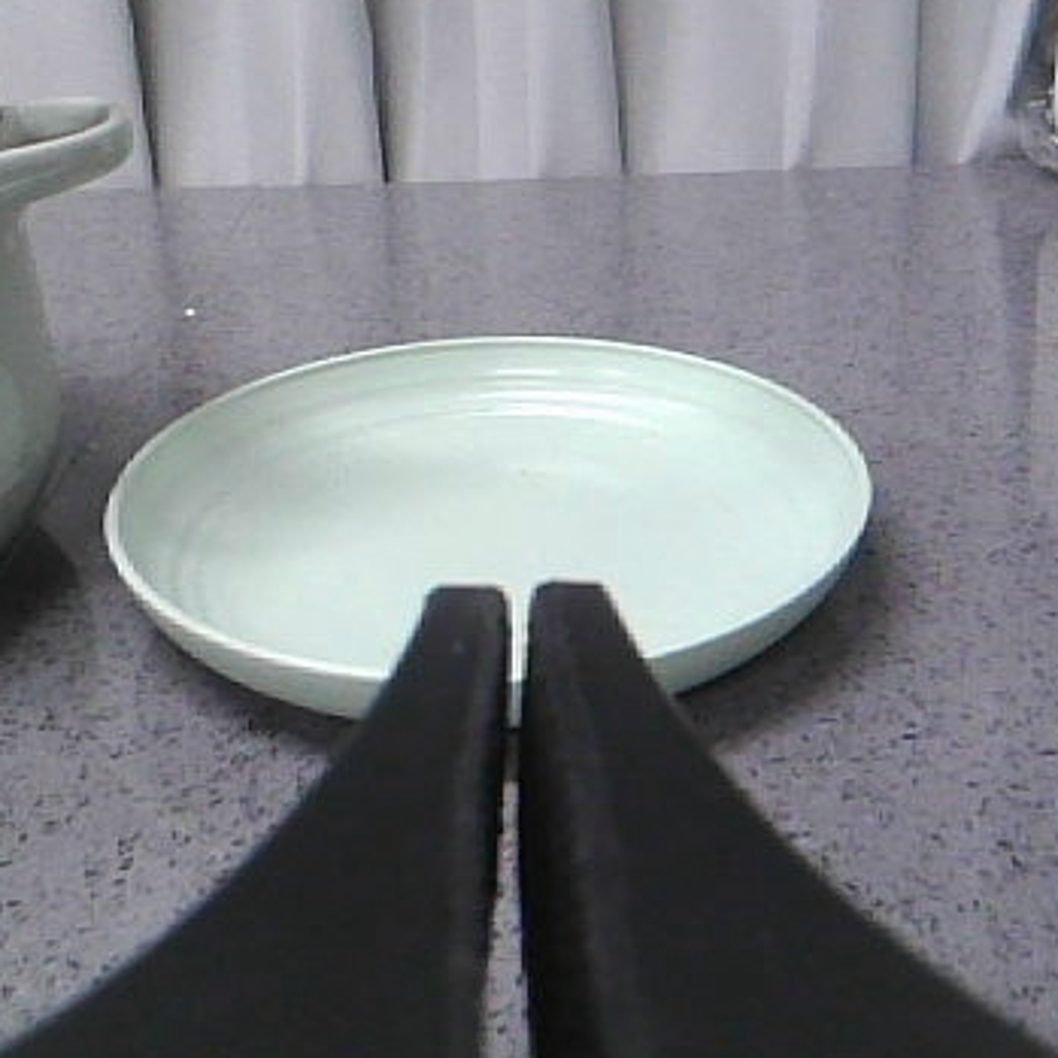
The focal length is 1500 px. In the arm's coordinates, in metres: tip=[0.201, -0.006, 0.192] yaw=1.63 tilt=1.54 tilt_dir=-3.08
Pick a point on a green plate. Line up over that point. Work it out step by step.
Green plate: at (465, 474)
Where the gripper would land: below the picture
Offset right in the picture ≈ -0.021 m
Offset up in the picture ≈ 0.292 m
Picture right, in the arm's axes = (cos(yaw), sin(yaw)) = (cos(1.63), sin(1.63)) = (-0.059, 0.998)
Picture up, in the arm's axes = (-sin(yaw), cos(yaw)) = (-0.998, -0.059)
Move = offset right * picture right + offset up * picture up = -0.021 * (-0.059, 0.998) + 0.292 * (-0.998, -0.059) = (-0.290, -0.038) m
New position = tip + move = (0.201, -0.006) + (-0.290, -0.038) = (-0.089, -0.044) m
Distance to move = sqrt((-0.290)^2 + (-0.038)^2) = 0.292 m
Already lined up (within 0.02 m)? 0.292 >= 0.02, so no
